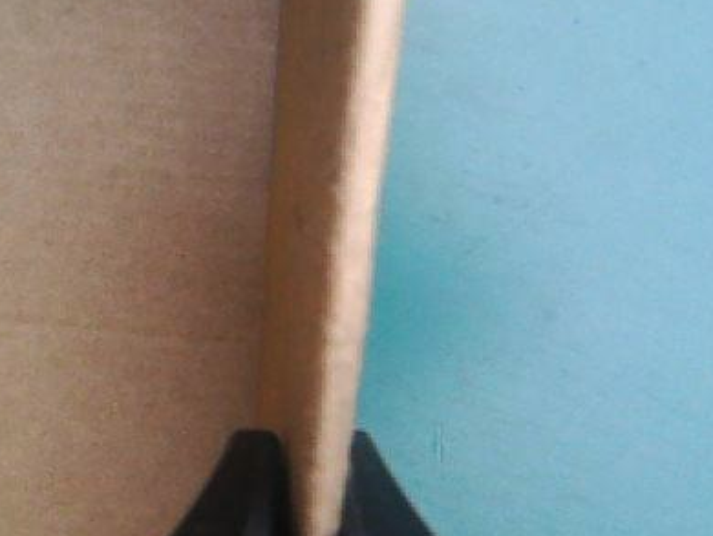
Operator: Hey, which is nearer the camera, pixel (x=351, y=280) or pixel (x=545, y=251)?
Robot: Pixel (x=351, y=280)
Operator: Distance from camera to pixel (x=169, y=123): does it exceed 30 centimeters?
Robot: Nope
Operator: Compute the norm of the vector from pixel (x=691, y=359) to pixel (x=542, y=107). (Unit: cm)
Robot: 6.4 centimeters
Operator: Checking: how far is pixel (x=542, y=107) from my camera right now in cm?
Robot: 19.2 centimeters
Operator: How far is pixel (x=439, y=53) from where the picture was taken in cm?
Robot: 18.9 centimeters
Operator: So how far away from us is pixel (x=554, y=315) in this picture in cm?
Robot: 20.0 centimeters
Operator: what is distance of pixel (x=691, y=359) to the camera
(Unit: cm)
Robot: 20.3 centimeters
